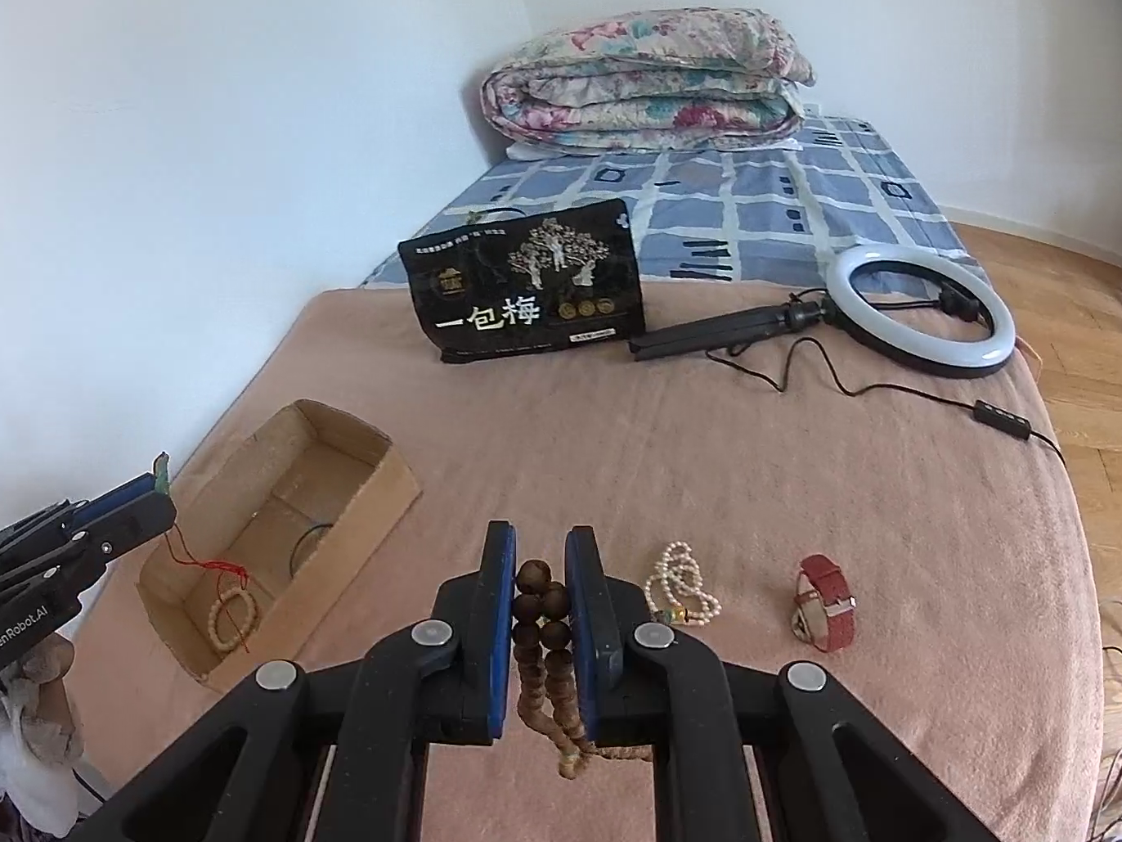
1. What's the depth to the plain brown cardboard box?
37.4 cm
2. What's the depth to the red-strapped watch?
23.4 cm
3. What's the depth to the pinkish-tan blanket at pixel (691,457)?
39.4 cm
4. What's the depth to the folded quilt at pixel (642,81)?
90.1 cm
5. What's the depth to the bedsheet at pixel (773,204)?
72.3 cm
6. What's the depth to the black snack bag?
50.3 cm
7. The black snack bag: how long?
23.5 cm
